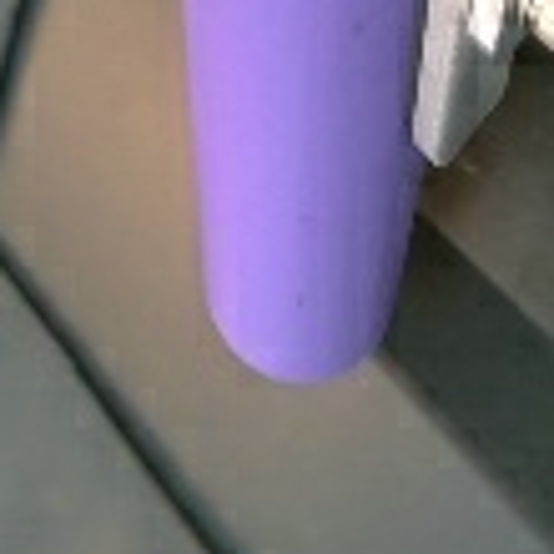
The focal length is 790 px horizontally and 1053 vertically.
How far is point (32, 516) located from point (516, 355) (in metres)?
0.218

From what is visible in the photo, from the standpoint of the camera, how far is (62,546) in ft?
1.149

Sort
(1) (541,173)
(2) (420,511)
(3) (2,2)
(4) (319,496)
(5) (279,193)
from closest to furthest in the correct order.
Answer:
(5) (279,193) → (1) (541,173) → (2) (420,511) → (4) (319,496) → (3) (2,2)

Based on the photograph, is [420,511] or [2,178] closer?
[420,511]

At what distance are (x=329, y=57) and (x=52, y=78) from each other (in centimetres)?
27.5

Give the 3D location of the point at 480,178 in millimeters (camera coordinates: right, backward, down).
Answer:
(67, -255, -24)

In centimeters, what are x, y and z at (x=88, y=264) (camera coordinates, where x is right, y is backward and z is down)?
(-8.7, -36.9, -0.5)

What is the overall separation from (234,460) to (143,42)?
138 mm

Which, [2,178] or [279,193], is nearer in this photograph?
[279,193]

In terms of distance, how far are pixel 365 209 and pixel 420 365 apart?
0.344 feet

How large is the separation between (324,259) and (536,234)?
0.114 meters

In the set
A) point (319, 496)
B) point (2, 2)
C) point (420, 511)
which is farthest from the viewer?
point (2, 2)

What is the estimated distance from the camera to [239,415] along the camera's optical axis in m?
0.335

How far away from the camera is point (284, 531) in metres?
0.332

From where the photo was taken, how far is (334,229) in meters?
0.155

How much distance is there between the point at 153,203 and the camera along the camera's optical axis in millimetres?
342

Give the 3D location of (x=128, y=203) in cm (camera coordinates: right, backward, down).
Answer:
(-6.5, -35.0, -2.5)

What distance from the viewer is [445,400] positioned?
0.806ft

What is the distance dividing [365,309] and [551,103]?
9.7 cm

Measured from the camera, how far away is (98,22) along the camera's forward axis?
1.125 ft

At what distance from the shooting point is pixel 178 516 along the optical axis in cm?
35.2

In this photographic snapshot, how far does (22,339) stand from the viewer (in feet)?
1.254

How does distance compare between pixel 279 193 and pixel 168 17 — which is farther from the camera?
pixel 168 17
